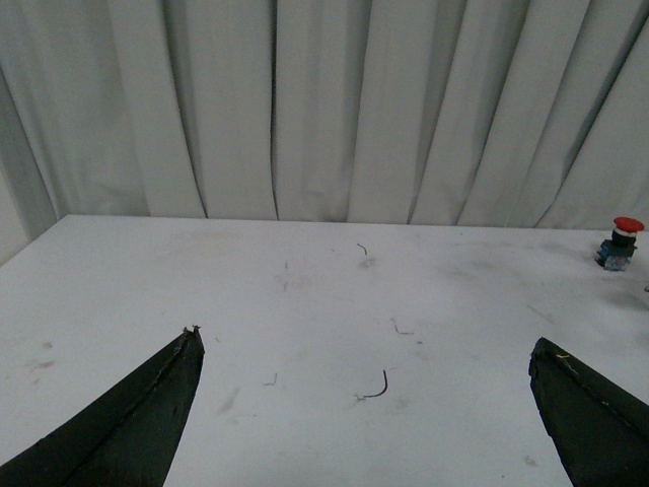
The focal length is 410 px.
**Question:** From the camera, how far is the spot at x=248, y=287? No need to be exact.
**Answer:** The spot at x=248, y=287 sits about 54 centimeters away.

**Question:** Which is farther out, the spot at x=156, y=210 or the spot at x=364, y=385?
**Answer:** The spot at x=156, y=210 lies farther out.

**Question:** From the camera, how far is the spot at x=516, y=337? No need to be exact.
**Answer:** 48 centimeters.

